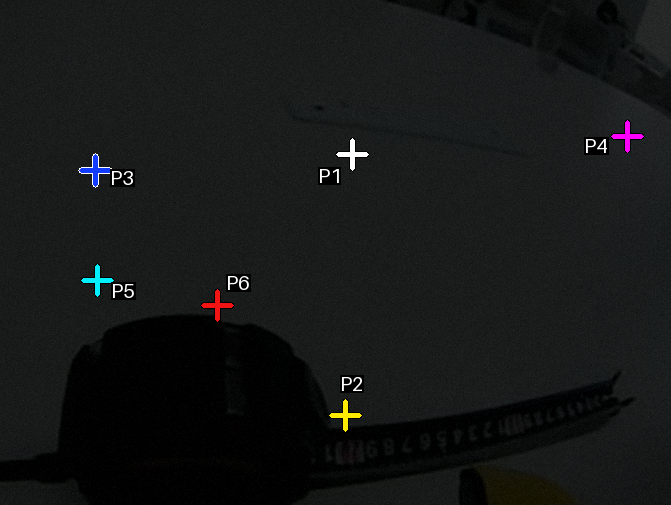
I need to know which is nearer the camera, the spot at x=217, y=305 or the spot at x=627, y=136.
The spot at x=217, y=305

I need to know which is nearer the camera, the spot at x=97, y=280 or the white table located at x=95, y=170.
The spot at x=97, y=280

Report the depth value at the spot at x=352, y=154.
398 millimeters

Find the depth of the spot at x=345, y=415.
222 millimeters

